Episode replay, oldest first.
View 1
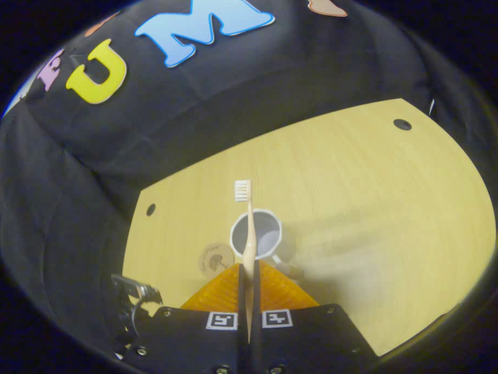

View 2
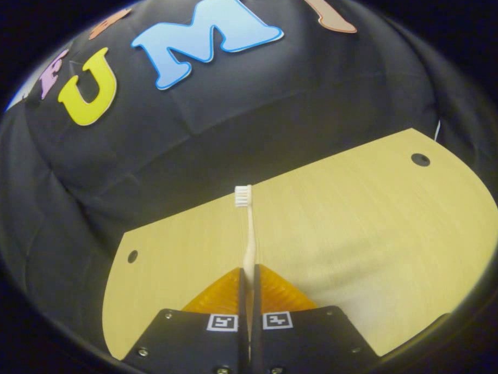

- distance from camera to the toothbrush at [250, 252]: 14 centimetres.
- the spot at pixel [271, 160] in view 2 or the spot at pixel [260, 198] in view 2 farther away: The spot at pixel [271, 160] in view 2.
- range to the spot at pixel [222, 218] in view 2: 41 centimetres.
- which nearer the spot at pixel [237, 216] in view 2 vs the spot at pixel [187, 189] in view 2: The spot at pixel [237, 216] in view 2.
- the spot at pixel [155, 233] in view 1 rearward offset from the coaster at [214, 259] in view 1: 15 centimetres.
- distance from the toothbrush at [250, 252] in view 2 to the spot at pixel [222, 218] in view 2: 27 centimetres.
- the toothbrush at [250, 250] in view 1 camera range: 14 centimetres.
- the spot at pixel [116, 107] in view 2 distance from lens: 37 centimetres.
